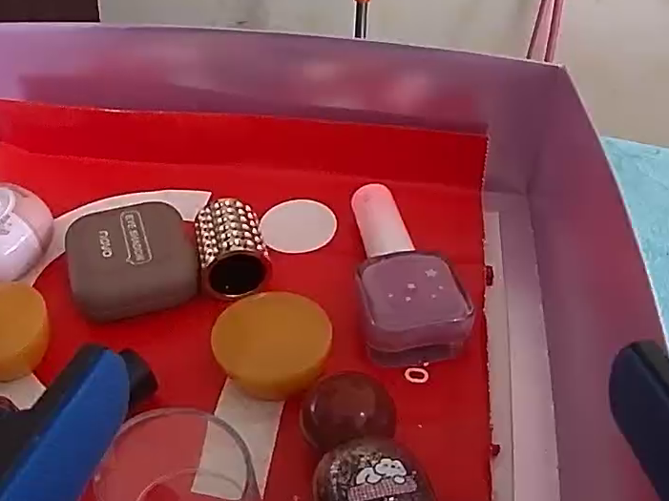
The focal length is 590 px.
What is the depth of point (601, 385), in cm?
13.8
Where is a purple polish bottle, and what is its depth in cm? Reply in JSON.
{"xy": [408, 292], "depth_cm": 18.4}
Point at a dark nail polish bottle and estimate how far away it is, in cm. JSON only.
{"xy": [370, 483], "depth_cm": 12.1}
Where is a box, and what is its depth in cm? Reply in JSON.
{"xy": [595, 225], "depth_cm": 16.6}
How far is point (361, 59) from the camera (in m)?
0.24
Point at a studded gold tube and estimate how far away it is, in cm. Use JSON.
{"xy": [232, 249], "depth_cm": 19.4}
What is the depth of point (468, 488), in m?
0.15
